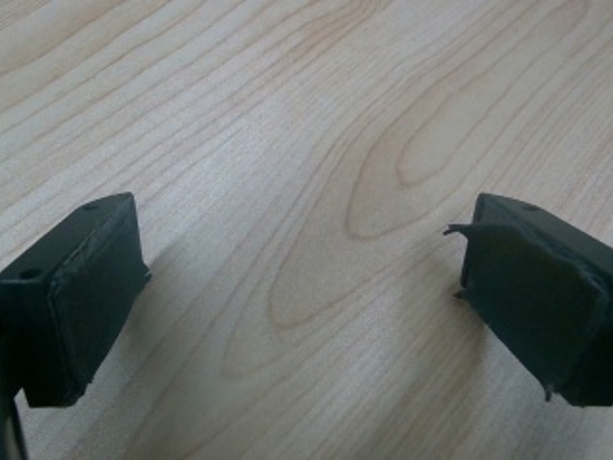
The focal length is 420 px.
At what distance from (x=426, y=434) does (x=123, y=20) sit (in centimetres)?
14.9

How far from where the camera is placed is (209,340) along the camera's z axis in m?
0.094

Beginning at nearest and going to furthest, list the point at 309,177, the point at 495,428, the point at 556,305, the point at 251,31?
the point at 556,305 → the point at 495,428 → the point at 309,177 → the point at 251,31

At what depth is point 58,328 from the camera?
5.8cm

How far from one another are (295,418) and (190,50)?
11.1 centimetres

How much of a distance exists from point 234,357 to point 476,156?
85mm

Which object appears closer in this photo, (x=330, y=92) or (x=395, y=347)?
(x=395, y=347)

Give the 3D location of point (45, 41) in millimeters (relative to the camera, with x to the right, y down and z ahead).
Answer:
(-85, -61, 127)

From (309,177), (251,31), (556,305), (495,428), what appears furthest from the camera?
(251,31)

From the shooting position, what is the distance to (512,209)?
8.4 centimetres

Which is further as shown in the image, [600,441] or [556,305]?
[600,441]

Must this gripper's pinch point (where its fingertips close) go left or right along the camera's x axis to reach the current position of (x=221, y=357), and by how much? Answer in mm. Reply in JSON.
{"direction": "left", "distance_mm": 20}

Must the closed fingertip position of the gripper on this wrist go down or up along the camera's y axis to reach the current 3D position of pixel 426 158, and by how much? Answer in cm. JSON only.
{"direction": "up", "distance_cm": 2.2}

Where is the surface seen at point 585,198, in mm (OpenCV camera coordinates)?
(74, -8, 117)

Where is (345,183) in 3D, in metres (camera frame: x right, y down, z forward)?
(0.010, -0.013, 0.113)

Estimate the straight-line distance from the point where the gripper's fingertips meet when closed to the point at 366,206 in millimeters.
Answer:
17

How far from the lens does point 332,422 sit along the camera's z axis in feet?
0.294

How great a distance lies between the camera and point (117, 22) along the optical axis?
0.435 feet

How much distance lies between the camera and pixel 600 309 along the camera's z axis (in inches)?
2.54

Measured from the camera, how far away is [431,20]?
0.142 m

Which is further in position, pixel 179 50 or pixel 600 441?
pixel 179 50

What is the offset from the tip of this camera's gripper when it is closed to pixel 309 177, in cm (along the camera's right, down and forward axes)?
(0.0, -1.6, 0.1)

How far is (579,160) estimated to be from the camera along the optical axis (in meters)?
0.122

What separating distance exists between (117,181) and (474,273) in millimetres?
91

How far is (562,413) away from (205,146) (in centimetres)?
10.7

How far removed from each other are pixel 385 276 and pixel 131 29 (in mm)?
112

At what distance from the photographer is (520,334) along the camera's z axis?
0.080 metres
